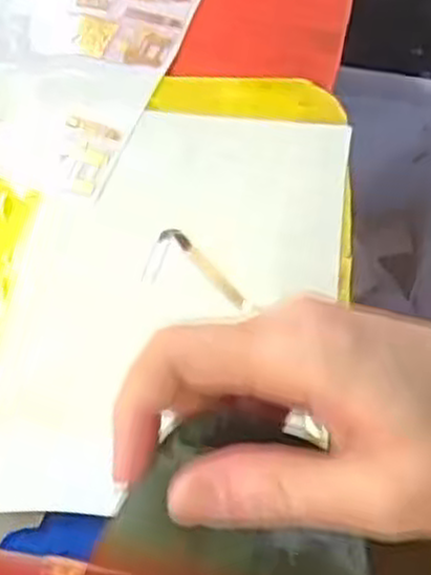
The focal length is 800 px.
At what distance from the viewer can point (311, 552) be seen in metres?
0.252

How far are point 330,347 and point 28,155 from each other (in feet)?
0.848

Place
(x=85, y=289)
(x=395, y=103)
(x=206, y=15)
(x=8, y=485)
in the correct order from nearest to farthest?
(x=8, y=485)
(x=85, y=289)
(x=206, y=15)
(x=395, y=103)

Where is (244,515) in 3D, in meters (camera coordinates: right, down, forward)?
(0.008, 0.067, 0.240)

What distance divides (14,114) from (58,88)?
31 mm

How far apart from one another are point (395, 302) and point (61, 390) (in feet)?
2.602

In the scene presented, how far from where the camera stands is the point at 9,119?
448 mm

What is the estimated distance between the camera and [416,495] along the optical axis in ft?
0.768

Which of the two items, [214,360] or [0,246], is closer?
[214,360]

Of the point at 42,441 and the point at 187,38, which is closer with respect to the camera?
the point at 42,441

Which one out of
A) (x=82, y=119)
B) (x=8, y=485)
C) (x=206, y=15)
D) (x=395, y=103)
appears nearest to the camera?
(x=8, y=485)

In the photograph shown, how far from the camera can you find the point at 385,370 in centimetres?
23.5

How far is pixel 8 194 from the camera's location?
41.7 cm

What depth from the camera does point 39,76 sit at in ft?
1.532

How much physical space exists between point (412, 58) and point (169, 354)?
1439 millimetres

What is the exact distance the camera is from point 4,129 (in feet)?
1.458

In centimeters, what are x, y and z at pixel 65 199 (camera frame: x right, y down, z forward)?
(-8.0, -4.7, 42.0)

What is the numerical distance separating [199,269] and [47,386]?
0.310 ft

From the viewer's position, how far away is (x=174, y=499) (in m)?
0.240

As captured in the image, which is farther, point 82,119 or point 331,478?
point 82,119

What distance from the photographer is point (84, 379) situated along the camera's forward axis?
1.277 feet

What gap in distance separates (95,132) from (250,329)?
237 mm

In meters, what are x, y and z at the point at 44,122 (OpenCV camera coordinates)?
(-0.097, -0.094, 0.447)
